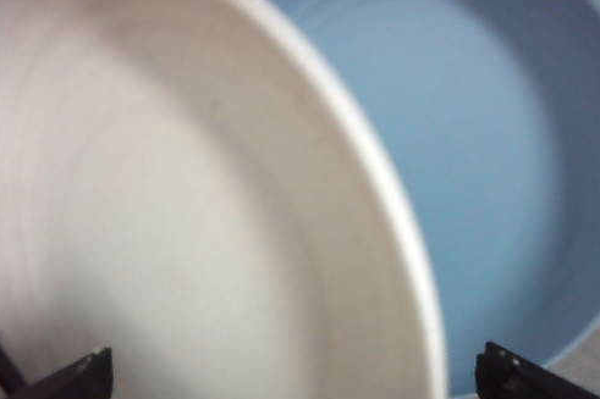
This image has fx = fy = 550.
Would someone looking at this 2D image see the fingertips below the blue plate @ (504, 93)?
yes
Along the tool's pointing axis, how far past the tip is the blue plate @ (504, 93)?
117mm
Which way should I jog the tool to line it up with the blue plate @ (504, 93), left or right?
right
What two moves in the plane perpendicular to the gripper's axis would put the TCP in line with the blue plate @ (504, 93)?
83mm right, then 53mm up
